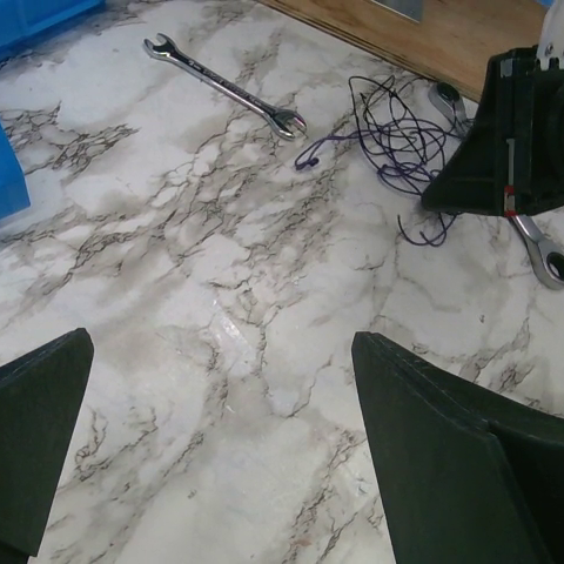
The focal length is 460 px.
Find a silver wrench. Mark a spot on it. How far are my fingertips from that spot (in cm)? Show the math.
Where the fingertips would meet: at (224, 345), depth ≈ 14.9 cm
Silver wrench: at (281, 118), depth ≈ 38.3 cm
Forward = object depth - fingertip depth = 38.3 - 14.9 = 23.4 cm
Right of the fingertips ≈ 3.8 cm
Down from the fingertips ≈ -16.0 cm
Straight-line distance = √(forward² + right² + down²) = √(23.4² + 3.8² + (-16.0)²) = 28.6 cm
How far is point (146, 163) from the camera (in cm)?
33.0
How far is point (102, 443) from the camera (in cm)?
24.8
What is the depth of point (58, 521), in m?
0.228
